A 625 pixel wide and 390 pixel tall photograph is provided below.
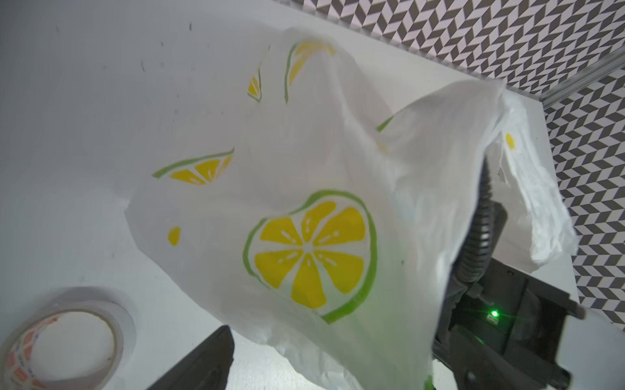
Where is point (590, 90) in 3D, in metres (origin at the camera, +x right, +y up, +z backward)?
(0.713, 0.316, -0.607)

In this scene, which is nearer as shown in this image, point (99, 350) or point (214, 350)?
point (214, 350)

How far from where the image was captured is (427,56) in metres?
0.53

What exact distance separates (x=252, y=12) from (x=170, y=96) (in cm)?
20.4

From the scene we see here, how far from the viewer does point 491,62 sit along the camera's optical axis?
0.55 metres

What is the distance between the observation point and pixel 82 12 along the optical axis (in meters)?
0.29

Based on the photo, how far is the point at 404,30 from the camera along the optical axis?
1.558 ft

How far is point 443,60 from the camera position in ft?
1.77

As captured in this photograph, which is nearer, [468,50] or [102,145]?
[102,145]

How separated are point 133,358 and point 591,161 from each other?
103.7 cm

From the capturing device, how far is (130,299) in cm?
25.4

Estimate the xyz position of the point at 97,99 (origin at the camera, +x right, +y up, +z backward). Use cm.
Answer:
(-29.7, 13.1, -27.9)

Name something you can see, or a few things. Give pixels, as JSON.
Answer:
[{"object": "plastic bag", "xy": [304, 169]}]

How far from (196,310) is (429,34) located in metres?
0.65

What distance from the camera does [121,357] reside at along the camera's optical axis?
0.23 meters

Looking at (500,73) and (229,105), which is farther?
(500,73)

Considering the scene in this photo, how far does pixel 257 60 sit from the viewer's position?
36.3 cm

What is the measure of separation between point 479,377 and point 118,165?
0.39 m
